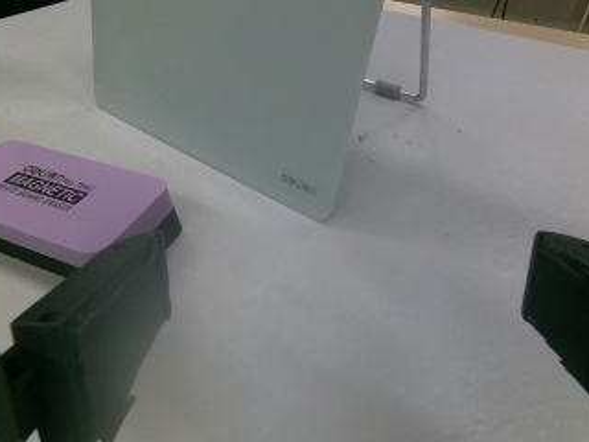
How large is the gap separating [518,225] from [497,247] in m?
0.021

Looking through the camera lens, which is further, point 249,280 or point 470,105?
point 470,105

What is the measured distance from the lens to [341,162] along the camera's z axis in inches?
7.13

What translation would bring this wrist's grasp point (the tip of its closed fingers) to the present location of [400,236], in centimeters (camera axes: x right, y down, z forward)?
(3.7, 0.1, 7.6)

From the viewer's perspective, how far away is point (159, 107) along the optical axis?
250mm

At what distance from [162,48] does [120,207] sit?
0.113 meters

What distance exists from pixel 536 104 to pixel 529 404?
21.8cm

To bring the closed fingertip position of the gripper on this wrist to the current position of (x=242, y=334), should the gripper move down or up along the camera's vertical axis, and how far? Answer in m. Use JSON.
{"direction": "down", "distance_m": 0.038}

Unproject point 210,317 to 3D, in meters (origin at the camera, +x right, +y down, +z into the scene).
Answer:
(-0.034, 0.039, 0.162)

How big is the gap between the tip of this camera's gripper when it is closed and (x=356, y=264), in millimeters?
68

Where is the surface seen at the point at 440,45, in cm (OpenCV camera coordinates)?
(12.9, -15.5, 34.6)

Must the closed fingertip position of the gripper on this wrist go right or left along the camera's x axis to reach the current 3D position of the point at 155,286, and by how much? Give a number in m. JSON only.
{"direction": "left", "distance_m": 0.042}

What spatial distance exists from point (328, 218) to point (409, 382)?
8.7 centimetres

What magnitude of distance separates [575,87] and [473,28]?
5.00 inches

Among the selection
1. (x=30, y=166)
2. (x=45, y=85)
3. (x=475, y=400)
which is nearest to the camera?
(x=475, y=400)

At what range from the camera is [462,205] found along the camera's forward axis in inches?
7.91

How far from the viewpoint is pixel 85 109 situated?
0.294 metres

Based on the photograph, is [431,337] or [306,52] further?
[306,52]

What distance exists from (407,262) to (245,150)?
0.102m

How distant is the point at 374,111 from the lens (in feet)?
0.890

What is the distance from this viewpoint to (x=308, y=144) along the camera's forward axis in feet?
0.621

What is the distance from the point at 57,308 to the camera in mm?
63

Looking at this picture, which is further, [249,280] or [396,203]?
[396,203]

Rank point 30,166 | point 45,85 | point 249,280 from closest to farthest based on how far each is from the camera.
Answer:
point 249,280
point 30,166
point 45,85

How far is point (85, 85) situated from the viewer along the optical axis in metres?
0.321

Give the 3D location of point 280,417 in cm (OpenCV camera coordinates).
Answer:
(-0.4, 6.5, 13.3)

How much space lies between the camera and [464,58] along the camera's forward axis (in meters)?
0.326
